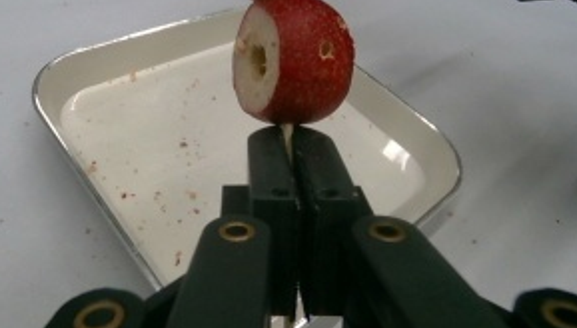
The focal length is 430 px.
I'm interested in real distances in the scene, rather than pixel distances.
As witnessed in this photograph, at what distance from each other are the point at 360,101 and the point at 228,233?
174 millimetres

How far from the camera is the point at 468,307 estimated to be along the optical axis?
58 mm

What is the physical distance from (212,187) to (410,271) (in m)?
0.123

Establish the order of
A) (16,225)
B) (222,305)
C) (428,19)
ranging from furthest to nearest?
(428,19), (16,225), (222,305)

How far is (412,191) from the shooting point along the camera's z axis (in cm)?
20.8

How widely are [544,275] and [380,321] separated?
0.168 m

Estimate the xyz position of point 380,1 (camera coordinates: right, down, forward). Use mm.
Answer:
(71, -127, 338)

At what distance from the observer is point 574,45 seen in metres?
0.366

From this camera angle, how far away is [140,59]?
0.683ft

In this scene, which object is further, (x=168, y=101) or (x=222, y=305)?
(x=168, y=101)

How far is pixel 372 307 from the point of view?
66mm

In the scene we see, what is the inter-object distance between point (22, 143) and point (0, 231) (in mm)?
42

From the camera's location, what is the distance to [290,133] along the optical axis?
101 mm

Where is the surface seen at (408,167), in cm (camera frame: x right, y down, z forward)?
(5.7, 0.1, 21.7)

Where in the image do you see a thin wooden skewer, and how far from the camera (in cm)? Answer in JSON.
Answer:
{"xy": [286, 135], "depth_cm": 10.1}

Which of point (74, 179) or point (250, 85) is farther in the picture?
point (74, 179)

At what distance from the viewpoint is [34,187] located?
0.158 meters

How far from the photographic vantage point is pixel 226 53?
23.8 centimetres
